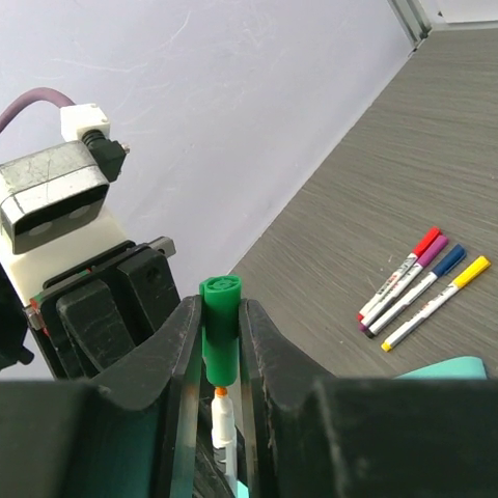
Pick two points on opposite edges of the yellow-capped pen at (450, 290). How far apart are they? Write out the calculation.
Actual size ≈ 14.0 cm
Edge pixels: (383, 349), (487, 258)
Apparent size = √((487 − 383)² + (349 − 258)²) = 138 px
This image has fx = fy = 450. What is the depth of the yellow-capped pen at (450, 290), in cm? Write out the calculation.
Depth = focal length × actual size ÷ apparent size = 450 × 14.0 ÷ 138 = 45.7 cm
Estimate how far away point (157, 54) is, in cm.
63.8
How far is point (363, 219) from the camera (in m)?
0.613
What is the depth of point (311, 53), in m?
0.727
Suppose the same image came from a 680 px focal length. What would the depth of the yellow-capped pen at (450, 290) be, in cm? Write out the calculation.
Depth = focal length × actual size ÷ apparent size = 680 × 14.0 ÷ 138 = 69.0 cm
